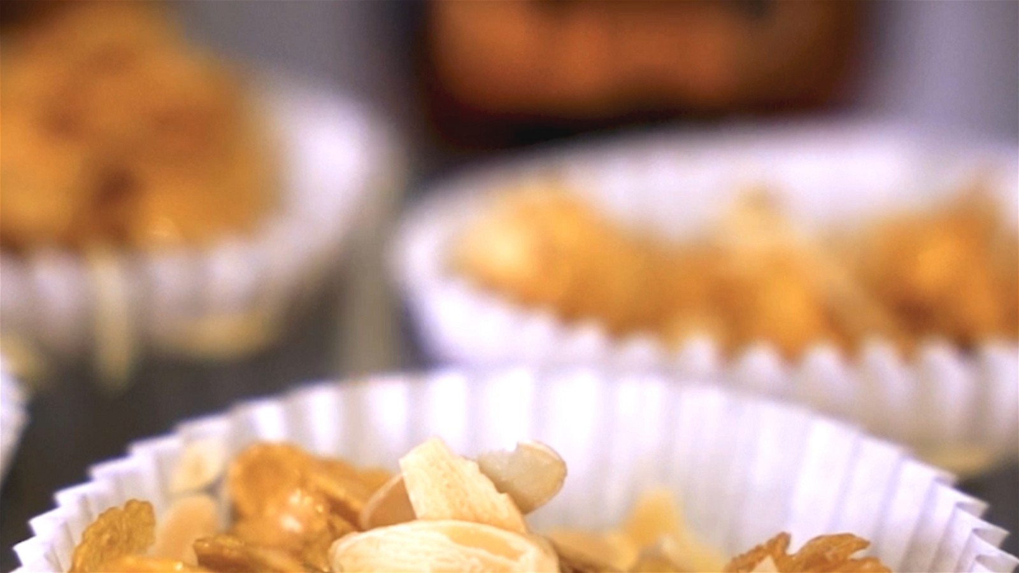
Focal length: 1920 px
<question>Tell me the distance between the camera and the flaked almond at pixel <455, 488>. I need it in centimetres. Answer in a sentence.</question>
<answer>The range from the camera to the flaked almond at pixel <455, 488> is 14.1 cm.</answer>
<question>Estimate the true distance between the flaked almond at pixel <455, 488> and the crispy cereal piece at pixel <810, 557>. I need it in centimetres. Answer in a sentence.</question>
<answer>A straight line from the flaked almond at pixel <455, 488> to the crispy cereal piece at pixel <810, 557> would be 2.6 cm long.</answer>
